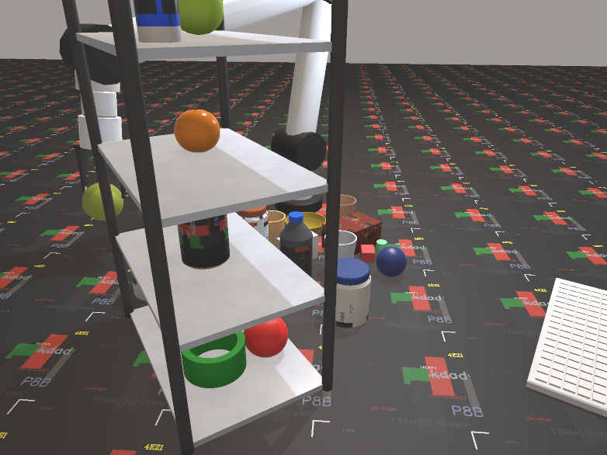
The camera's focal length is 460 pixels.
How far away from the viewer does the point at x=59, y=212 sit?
approx. 130.4cm
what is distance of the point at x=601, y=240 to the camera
approx. 115.5cm
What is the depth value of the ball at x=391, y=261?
approx. 95.3cm
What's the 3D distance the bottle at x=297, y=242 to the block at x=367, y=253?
approx. 20.0cm
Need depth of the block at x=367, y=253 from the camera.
approx. 103.8cm
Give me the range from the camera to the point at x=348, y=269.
approx. 81.0cm
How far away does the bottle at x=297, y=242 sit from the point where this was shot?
approx. 91.8cm
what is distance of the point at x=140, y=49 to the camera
approx. 39.4cm
